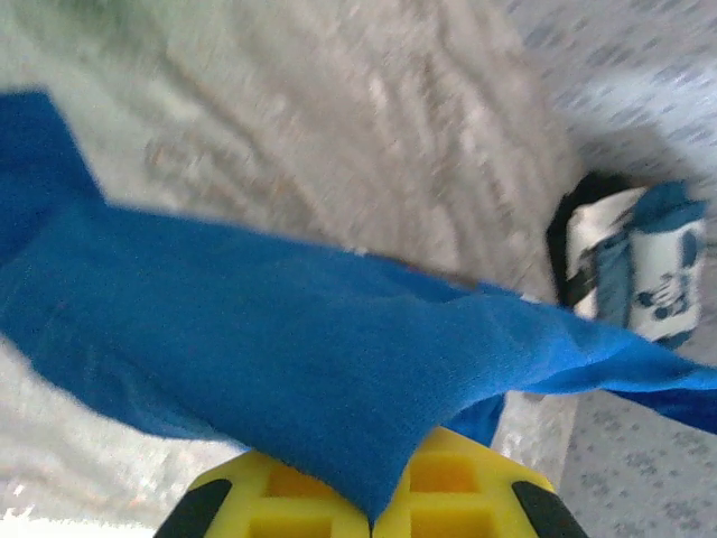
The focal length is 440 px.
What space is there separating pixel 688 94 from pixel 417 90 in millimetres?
400

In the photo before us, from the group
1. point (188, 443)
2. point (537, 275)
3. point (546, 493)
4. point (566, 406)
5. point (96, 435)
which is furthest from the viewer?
point (566, 406)

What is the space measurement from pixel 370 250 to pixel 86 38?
0.843 feet

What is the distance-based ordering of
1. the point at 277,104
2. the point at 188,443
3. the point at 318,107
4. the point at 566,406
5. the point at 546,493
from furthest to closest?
the point at 566,406 → the point at 318,107 → the point at 277,104 → the point at 188,443 → the point at 546,493

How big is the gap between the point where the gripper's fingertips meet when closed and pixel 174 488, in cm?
25.9

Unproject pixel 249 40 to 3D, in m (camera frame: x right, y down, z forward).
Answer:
(-0.083, -0.165, 0.315)

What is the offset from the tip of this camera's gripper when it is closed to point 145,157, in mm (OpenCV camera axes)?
(-137, -104, 177)

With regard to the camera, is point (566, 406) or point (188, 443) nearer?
point (188, 443)

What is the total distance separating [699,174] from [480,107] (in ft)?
1.400

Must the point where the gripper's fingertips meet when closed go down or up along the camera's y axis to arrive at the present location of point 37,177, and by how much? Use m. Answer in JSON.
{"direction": "up", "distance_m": 0.081}

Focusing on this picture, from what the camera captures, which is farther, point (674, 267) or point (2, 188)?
point (674, 267)

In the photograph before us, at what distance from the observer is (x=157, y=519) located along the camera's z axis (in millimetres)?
282

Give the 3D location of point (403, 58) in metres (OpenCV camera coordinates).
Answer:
(0.039, -0.209, 0.433)

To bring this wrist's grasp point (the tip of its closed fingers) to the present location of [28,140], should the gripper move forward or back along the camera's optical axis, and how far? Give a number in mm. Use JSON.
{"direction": "forward", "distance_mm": 131}

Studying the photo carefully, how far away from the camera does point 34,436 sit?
0.772 feet

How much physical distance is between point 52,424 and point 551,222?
2.181 feet

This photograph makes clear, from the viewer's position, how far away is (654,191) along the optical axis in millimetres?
677

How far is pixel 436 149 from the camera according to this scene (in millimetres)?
475

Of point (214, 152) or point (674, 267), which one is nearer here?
point (214, 152)

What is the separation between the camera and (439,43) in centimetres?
47.1

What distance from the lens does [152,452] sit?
0.915ft

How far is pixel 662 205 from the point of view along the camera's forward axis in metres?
0.654

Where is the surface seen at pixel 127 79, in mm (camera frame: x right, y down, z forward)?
(-142, -114, 261)

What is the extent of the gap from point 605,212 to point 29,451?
73.0 centimetres

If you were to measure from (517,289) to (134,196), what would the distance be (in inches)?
19.76

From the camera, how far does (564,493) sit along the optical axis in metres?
0.787

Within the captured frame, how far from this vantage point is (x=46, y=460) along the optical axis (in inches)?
9.44
